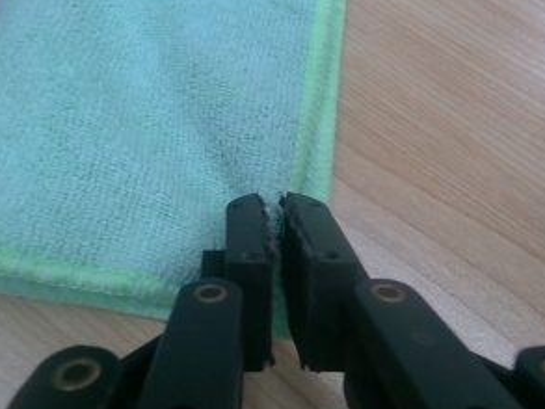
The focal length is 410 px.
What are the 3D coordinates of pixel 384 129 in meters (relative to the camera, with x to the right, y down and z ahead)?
(0.036, -0.024, 0.134)

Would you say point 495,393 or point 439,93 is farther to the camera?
point 439,93

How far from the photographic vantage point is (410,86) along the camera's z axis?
141 millimetres

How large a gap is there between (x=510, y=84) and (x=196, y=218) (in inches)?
4.56

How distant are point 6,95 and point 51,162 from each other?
0.099 feet

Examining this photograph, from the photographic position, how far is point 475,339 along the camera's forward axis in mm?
111

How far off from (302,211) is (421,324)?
3.6 cm

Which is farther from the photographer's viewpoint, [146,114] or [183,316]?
[146,114]

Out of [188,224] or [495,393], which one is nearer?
[495,393]

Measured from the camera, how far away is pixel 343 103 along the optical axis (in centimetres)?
13.1

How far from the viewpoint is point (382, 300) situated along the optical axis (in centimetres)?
6.8

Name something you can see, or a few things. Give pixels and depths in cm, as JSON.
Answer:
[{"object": "cloth", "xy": [123, 140], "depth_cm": 10.6}]

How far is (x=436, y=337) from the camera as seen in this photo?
60 millimetres

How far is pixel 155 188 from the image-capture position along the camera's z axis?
10.1cm

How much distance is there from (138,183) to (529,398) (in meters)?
0.087

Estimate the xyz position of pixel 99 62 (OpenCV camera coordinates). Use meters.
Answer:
(-0.052, -0.043, 0.118)

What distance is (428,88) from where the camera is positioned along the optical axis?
141 millimetres

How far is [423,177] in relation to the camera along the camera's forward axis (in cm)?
12.8
